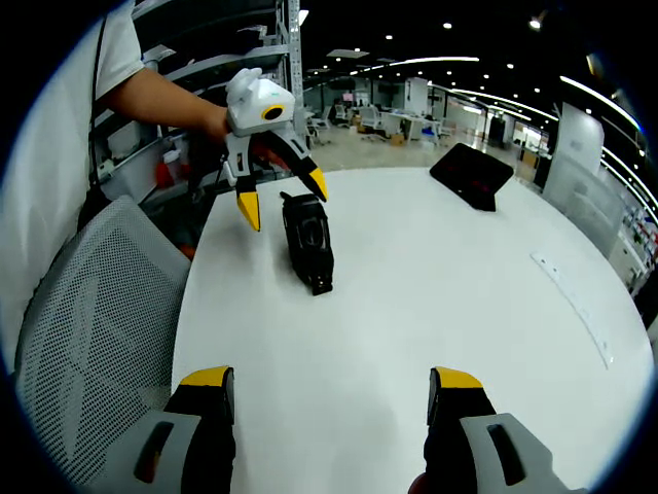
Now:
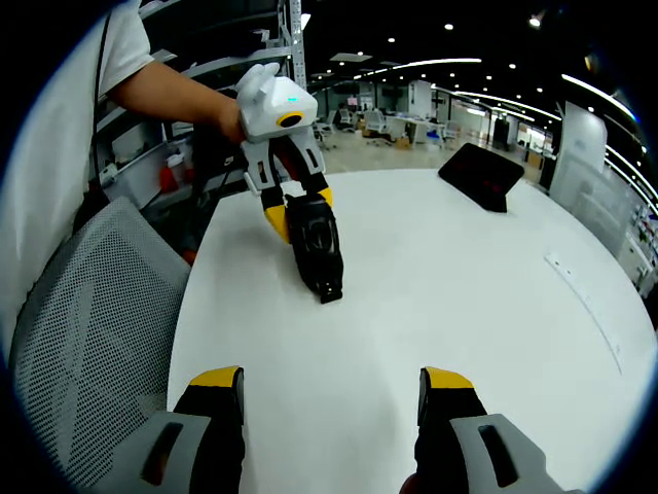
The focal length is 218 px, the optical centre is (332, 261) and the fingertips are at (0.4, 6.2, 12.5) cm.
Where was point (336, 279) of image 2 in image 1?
[327, 273]
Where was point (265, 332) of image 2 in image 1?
[262, 325]
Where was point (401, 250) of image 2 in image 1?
[390, 248]
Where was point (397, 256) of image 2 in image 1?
[386, 254]
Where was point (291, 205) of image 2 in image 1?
[287, 204]
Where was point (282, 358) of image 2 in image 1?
[277, 350]
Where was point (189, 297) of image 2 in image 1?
[189, 293]
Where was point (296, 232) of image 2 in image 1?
[291, 230]
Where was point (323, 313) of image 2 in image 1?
[315, 306]
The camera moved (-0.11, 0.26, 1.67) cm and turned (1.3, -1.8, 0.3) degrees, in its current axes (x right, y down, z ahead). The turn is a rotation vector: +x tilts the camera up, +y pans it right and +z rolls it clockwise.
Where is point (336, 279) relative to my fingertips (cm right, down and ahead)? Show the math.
In image 1: (327, 273)
Lens distortion: small
Corrected for the turn = (327, 273) rotated by (-1.3, 1.8, -0.3) degrees = (334, 278)
Shift in x = 334 - 336 = -2 px, too small to triangulate
Depth ≈ 21.9 cm
Right of the camera = (x - centre x) × depth / focal length = (336 - 332) × 21.9 / 218 = 0.4 cm
Down from the camera = (y - centre y) × depth / focal length = (279 - 261) × 21.9 / 218 = 1.8 cm
Offset = (right, down, depth) - fingertips = (0.4, 1.8, 21.9) - (0.4, 6.2, 12.5) = (0.0, -4.4, 9.4) cm
Between the fingers? no
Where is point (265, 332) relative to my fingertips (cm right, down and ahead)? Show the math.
In image 1: (262, 325)
Lens distortion: small
Corrected for the turn = (262, 325) rotated by (-1.3, 1.8, -0.3) degrees = (269, 330)
Shift in x = 269 - 265 = 4 px, too small to triangulate
Depth ≈ 19.7 cm
Right of the camera ≈ -6.5 cm
Down from the camera ≈ 7.0 cm
Offset = (right, down, depth) - fingertips = (-6.5, 7.0, 19.7) - (0.4, 6.2, 12.5) = (-6.9, 0.8, 7.2) cm
Between the fingers? no
